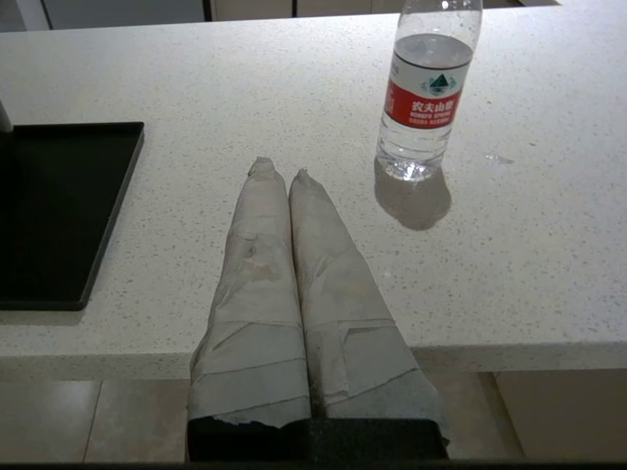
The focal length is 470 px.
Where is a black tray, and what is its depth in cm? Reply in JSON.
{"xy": [9, 252], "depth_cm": 39.8}
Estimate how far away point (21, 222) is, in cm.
42.0
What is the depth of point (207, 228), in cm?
40.8
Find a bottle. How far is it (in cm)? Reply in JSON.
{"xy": [439, 17], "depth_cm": 33.9}
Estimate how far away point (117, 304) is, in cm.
35.7
